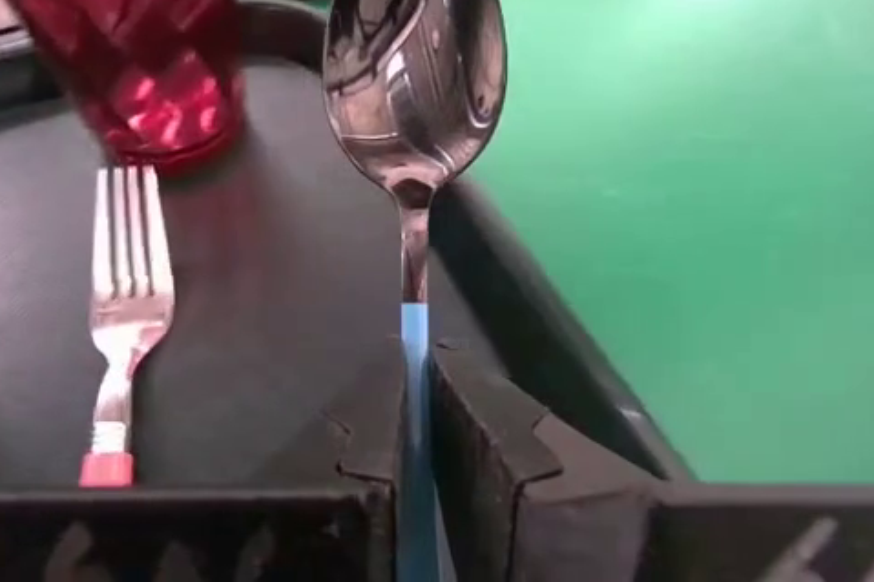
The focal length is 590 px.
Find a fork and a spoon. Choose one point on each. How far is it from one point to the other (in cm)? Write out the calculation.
Fork: pixel (130, 314), depth ≈ 21.5 cm
Spoon: pixel (415, 50), depth ≈ 11.5 cm
Offset across the image ≈ 11.2 cm
Depth offset = 21.5 - 11.5 = 10.0 cm
Straight-line distance = √(offset across the image² + depth offset²) = √(11.2² + 10.0²) = 15.0 cm
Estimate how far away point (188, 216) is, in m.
0.243
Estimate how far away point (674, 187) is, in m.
0.253
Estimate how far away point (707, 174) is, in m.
0.258
